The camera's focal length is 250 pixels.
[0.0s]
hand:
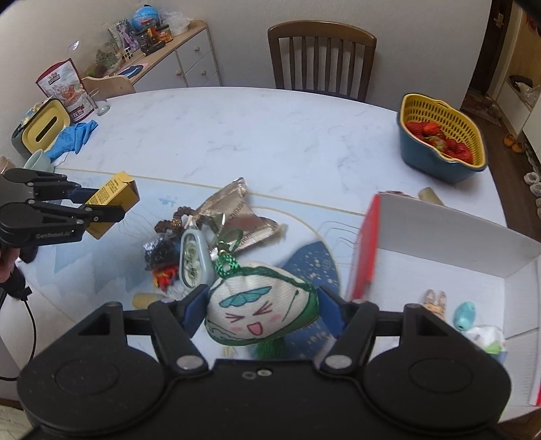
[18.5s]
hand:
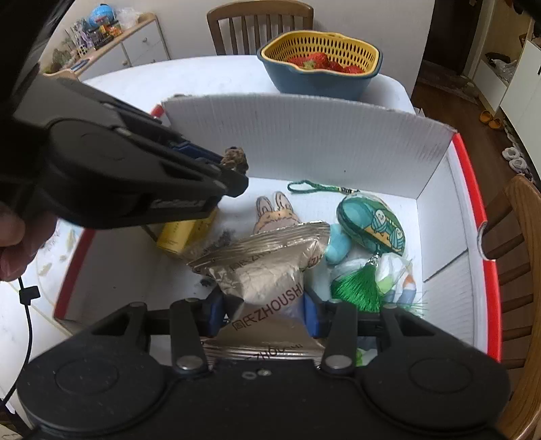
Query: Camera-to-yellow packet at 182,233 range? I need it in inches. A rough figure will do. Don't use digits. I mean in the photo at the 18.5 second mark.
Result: Nine inches.
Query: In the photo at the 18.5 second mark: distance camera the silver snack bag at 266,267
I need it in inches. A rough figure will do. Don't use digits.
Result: Five inches.
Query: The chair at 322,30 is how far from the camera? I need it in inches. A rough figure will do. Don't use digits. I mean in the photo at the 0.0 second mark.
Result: Thirty-one inches.
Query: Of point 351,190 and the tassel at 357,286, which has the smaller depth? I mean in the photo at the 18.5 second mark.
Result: The tassel at 357,286.
